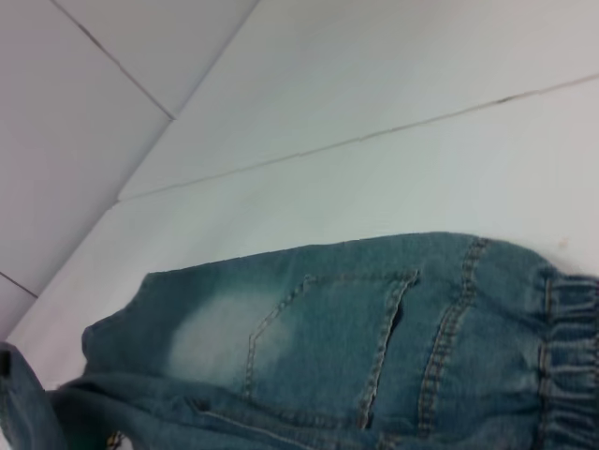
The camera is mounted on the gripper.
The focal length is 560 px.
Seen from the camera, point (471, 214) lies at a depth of 15.4 in.
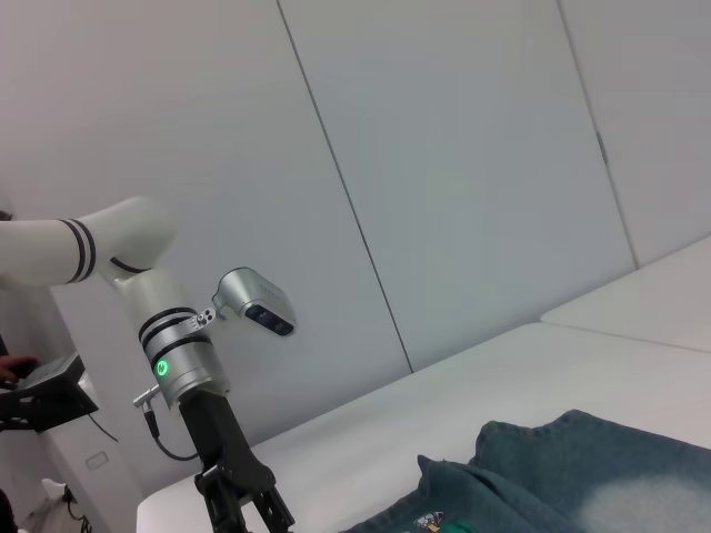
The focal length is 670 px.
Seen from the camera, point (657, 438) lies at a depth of 21.3 in.
